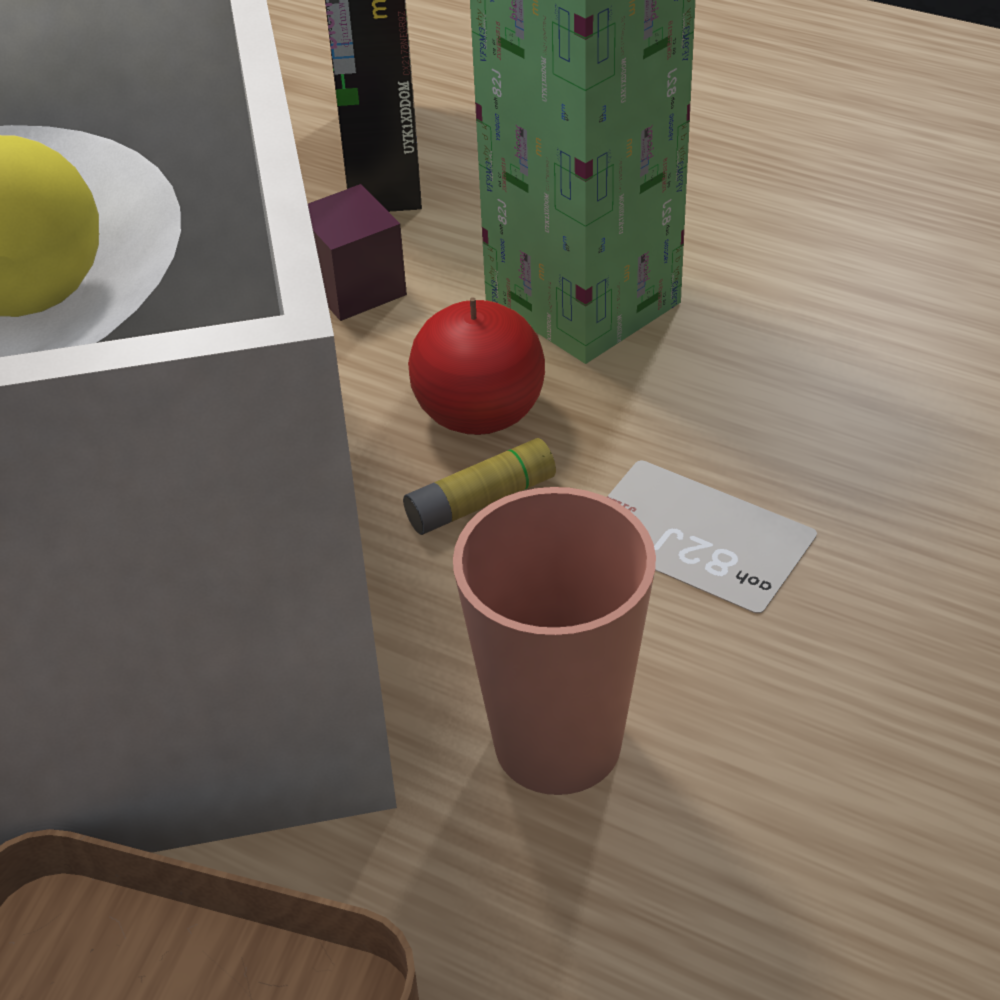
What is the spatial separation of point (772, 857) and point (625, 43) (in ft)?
1.075

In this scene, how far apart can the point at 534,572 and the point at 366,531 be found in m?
0.130

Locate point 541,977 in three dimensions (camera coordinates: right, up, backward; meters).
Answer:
(0.014, -0.159, -0.571)

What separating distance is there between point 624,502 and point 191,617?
24.8 centimetres

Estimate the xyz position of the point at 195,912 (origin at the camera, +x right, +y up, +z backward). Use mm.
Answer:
(-105, -142, -590)

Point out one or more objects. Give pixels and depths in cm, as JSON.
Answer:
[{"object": "battery", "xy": [479, 486], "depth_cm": 71.6}, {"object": "card", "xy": [713, 536], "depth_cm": 71.2}]

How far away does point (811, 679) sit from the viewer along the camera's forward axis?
0.657 m

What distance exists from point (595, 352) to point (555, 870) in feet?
0.913

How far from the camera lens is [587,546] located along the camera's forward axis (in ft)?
1.977

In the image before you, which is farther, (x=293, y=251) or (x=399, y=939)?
(x=399, y=939)

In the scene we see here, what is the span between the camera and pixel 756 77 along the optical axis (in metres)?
0.968

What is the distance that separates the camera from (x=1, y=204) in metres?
0.544

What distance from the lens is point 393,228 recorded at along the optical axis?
0.807 metres

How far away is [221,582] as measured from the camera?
0.524m

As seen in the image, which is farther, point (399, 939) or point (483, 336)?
point (483, 336)

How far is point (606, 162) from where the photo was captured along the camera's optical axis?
72.6cm

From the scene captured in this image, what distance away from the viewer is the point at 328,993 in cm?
56.6

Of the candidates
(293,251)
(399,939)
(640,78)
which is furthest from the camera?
(640,78)
